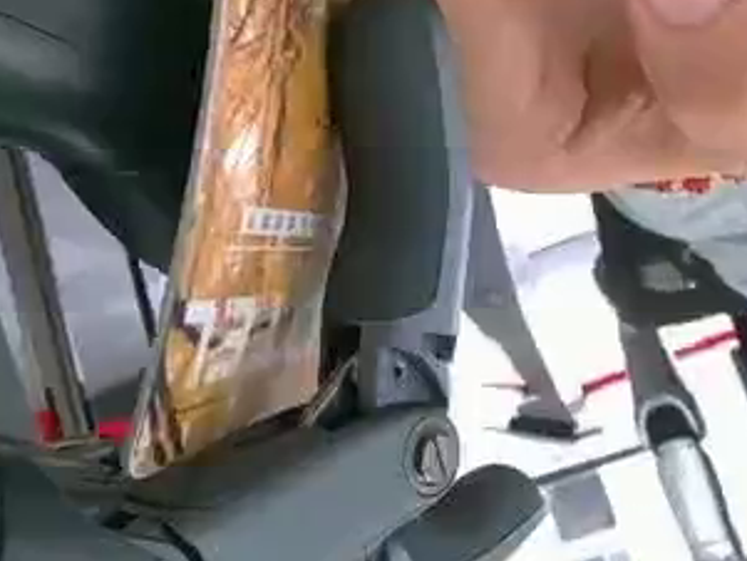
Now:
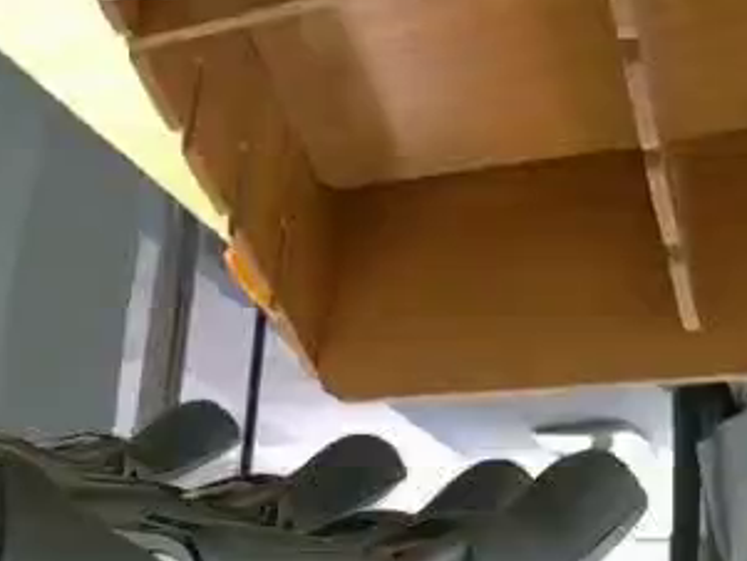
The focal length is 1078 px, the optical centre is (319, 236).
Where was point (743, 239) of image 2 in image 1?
out of view
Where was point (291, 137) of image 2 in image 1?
out of view
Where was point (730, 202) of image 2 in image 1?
out of view
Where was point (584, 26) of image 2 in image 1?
out of view
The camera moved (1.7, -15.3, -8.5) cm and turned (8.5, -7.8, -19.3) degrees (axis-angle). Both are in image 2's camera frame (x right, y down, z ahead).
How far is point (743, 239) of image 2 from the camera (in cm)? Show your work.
In image 1: out of view, so can't triangulate
Estimated depth ~ 25.0 cm
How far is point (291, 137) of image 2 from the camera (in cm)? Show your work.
In image 1: out of view, so can't triangulate
Estimated depth ~ 28.5 cm
